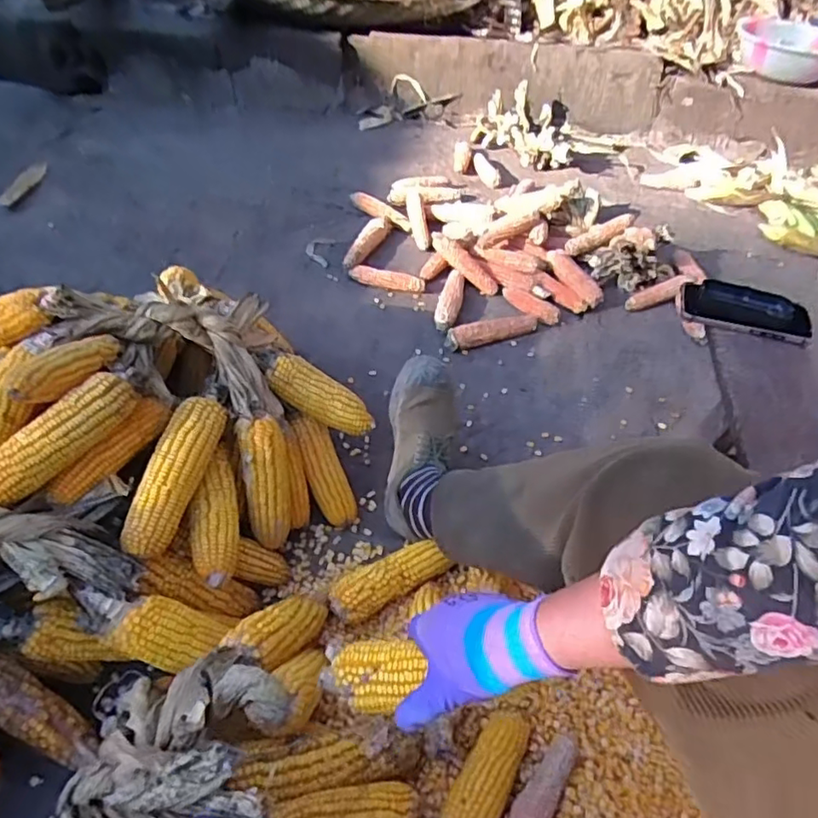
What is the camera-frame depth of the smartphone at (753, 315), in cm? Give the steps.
Opposite edges: (679, 295), (811, 323)
Real span across the line of sight ≈ 17.4 cm
Apparent span = √((811 − 679)² + (323 − 295)²) = 135 px
Focal length ≈ 600 px
Distance from the camera = focal length × real span / apparent span = 600 × 17.4 / 135 = 77.3 cm
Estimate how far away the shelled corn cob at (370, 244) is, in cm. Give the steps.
Opposite edges: (387, 218), (344, 269)
Real span across the line of sight ≈ 14.8 cm
Apparent span = √((387 − 344)² + (269 − 218)²) = 67 px
Distance from the camera = focal length × real span / apparent span = 600 × 14.8 / 67 = 132.5 cm
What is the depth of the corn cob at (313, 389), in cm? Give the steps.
Opposite edges: (269, 364), (370, 431)
Real span across the line of sight ≈ 16.2 cm
Apparent span = √((370 − 269)² + (431 − 364)²) = 121 px
Distance from the camera = focal length × real span / apparent span = 600 × 16.2 / 121 = 80.3 cm
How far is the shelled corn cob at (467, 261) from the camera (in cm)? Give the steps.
Opposite edges: (432, 233), (495, 294)
Real span across the line of sight ≈ 18.5 cm
Apparent span = √((495 − 432)² + (294 − 233)²) = 88 px
Distance from the camera = focal length × real span / apparent span = 600 × 18.5 / 88 = 126.1 cm
